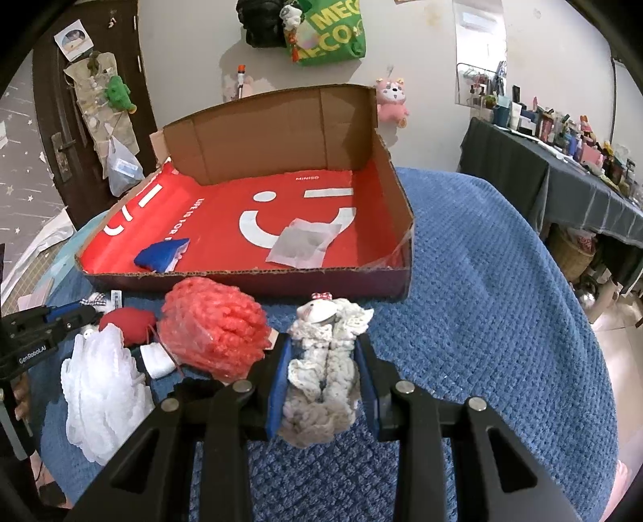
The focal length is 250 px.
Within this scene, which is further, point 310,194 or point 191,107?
point 191,107

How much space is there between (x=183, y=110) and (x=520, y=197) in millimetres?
1720

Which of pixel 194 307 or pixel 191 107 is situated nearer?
pixel 194 307

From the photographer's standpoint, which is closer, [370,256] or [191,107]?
[370,256]

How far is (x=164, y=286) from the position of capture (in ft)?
0.610

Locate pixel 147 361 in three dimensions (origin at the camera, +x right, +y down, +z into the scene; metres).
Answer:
(-0.128, 0.061, 0.140)

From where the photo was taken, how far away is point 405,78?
826mm

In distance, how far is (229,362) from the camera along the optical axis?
122 millimetres

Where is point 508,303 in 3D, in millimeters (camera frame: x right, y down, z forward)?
(159, 22, 166)

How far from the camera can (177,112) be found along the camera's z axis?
3.425ft

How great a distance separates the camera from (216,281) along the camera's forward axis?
165 mm

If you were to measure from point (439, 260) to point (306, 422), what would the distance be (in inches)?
7.25

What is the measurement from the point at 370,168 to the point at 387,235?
6.53 inches

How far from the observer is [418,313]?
0.172m

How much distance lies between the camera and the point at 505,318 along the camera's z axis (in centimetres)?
15.6

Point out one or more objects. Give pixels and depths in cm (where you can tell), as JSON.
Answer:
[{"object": "red mesh pouf", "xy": [212, 329]}, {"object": "cream crocheted plush", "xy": [321, 361], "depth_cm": 11.0}, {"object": "blue blanket", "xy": [482, 281], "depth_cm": 18.8}, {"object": "white paper scrap", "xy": [301, 243], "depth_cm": 22.1}, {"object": "box", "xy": [281, 281], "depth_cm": 16.5}]

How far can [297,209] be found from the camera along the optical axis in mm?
289

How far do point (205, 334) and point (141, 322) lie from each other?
4.18 inches
